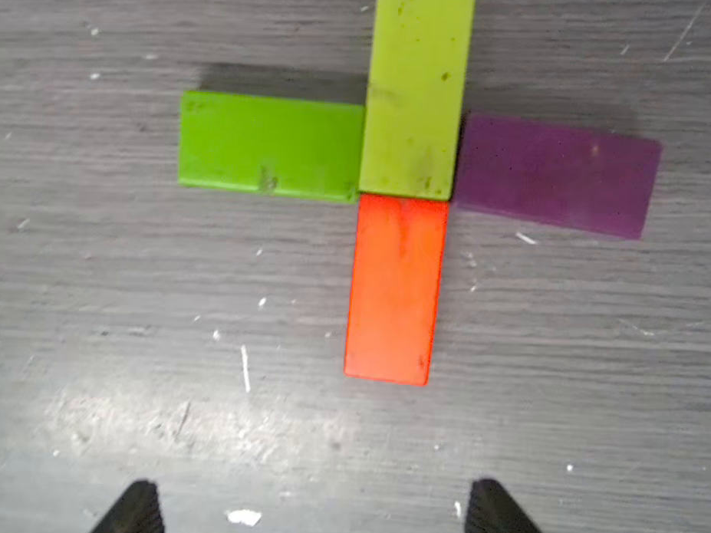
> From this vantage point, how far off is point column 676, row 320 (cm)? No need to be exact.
I'd say 18 centimetres.
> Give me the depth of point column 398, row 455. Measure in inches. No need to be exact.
Approximately 8 inches.
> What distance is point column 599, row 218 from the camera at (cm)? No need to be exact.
16 centimetres.
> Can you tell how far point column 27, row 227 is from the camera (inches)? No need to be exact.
Around 7 inches.
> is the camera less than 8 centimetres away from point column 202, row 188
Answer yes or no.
No
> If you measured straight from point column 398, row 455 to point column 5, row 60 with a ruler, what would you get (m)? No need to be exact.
It's about 0.19 metres.
